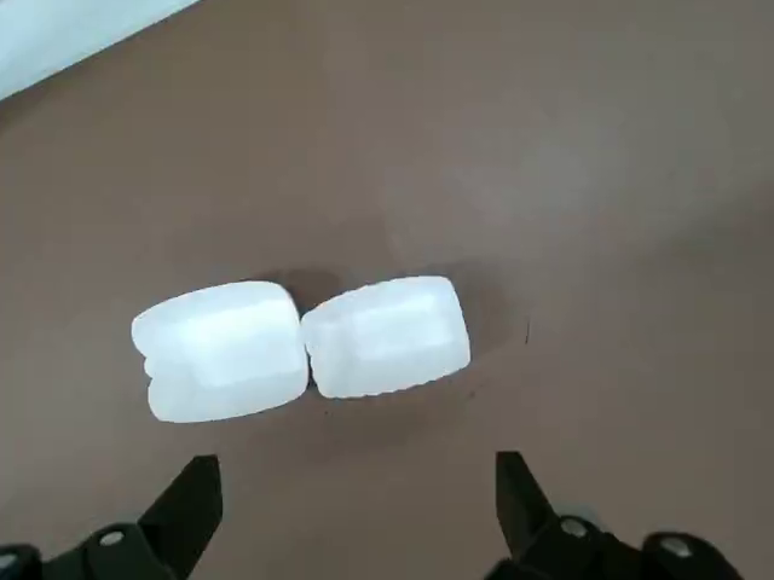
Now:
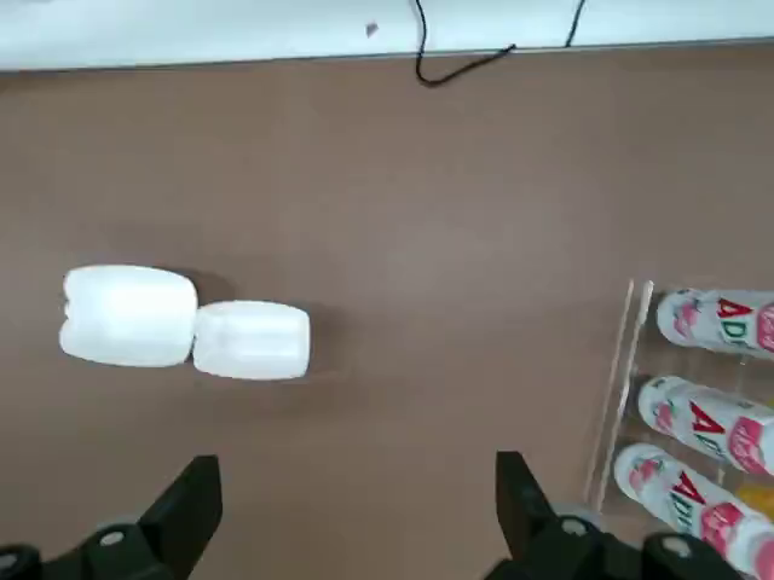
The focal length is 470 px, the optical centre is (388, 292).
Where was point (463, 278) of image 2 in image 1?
[651, 159]
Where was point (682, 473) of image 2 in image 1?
out of view
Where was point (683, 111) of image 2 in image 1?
out of view
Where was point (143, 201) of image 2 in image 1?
[190, 205]
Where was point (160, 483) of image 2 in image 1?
[325, 549]
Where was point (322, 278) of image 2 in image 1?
[447, 226]
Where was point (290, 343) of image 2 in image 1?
[438, 325]
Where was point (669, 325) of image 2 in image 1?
out of view
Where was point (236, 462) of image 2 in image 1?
[410, 500]
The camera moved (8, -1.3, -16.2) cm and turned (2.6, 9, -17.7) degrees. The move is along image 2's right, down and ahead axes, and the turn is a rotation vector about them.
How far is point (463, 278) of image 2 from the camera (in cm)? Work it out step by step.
Match in image 1: (651, 159)
Lens distortion: small
With the camera's turn undone = (651, 159) rotated by (-2.6, -9, 17.7) degrees = (582, 259)
Parallax in x = 582 − 463 = 119 px
Pixels from centre = 582 − 388 = 194 px
Depth = (focal length × move right − pixels from centre × move ahead) / parallax = (470 × 8 − 194 × (-16.2)) / 119 = (3760 − (-3142.8)) / 119 = 6902.8 / 119 = 58.0 cm
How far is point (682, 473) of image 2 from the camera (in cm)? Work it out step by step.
Match in image 1: out of view, so can't triangulate
Depth by eye ≈ 46.1 cm
